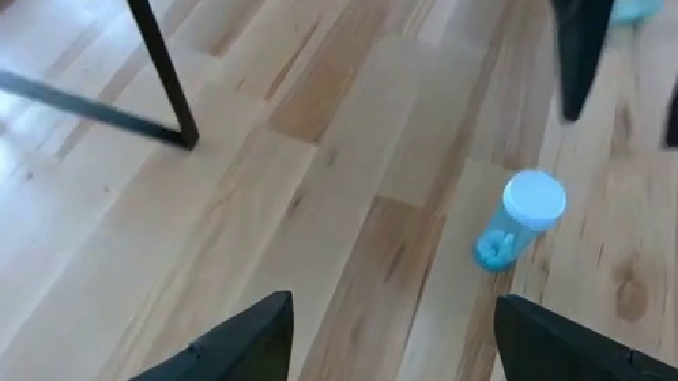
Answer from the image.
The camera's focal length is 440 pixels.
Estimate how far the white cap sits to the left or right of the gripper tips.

Should be 63 mm to the right.

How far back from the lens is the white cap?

I'd estimate 190 mm.

